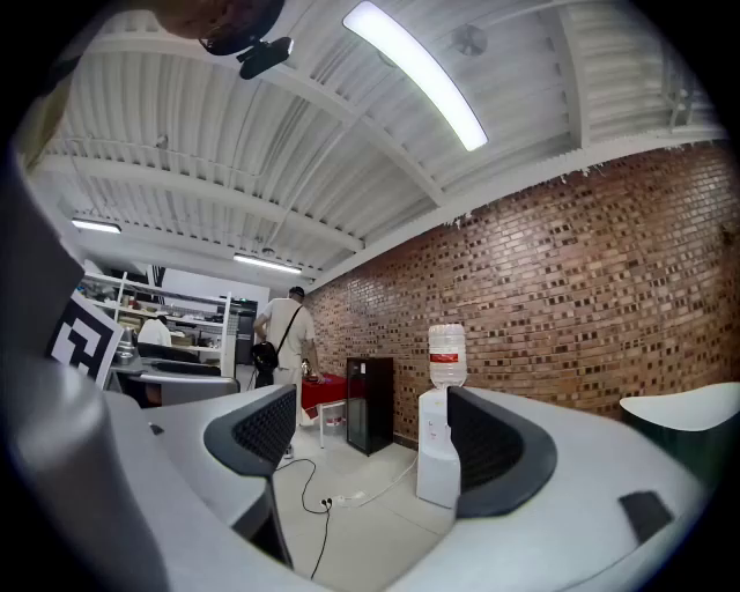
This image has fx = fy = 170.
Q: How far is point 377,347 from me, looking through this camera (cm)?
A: Around 220.7 cm.
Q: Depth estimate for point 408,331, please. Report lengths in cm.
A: 192.1 cm, roughly.
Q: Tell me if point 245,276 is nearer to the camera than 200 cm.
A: No.
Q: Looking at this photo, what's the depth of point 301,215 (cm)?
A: Its depth is about 214.4 cm.
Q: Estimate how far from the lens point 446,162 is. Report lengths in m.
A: 1.494 m, roughly.
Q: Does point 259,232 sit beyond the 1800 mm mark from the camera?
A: Yes.
